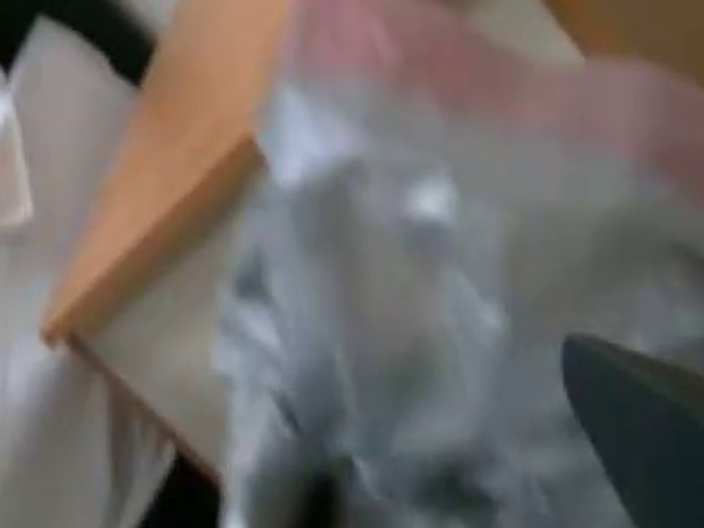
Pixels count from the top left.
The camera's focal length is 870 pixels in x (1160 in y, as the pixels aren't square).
<question>Give me the depth of pixel 628,31.
A) 80.9 centimetres B) 36.5 centimetres C) 54.3 centimetres</question>
<answer>B)</answer>
<question>Give me the depth of pixel 203,31.
A) 122.9 centimetres B) 30.0 centimetres C) 60.7 centimetres</question>
<answer>C)</answer>
<question>Give me the depth of pixel 105,48.
A) 41.5 centimetres B) 80.6 centimetres</question>
<answer>B)</answer>
